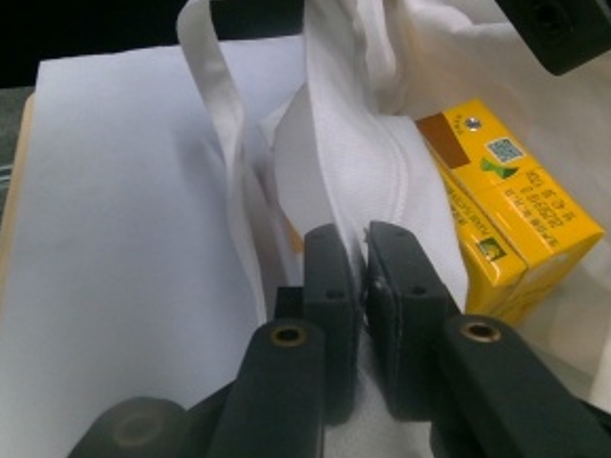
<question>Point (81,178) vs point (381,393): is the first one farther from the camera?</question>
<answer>Yes.</answer>
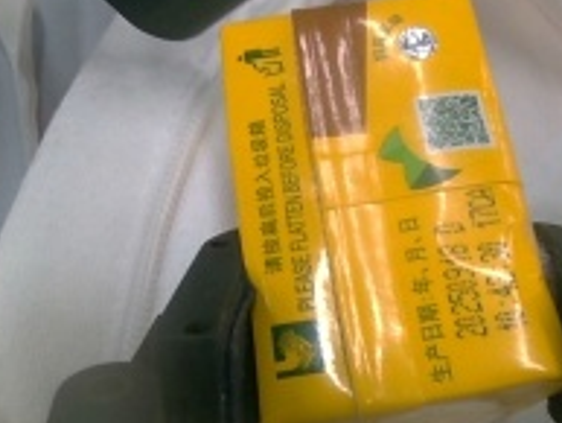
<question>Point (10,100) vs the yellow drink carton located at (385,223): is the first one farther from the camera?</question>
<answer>Yes.</answer>
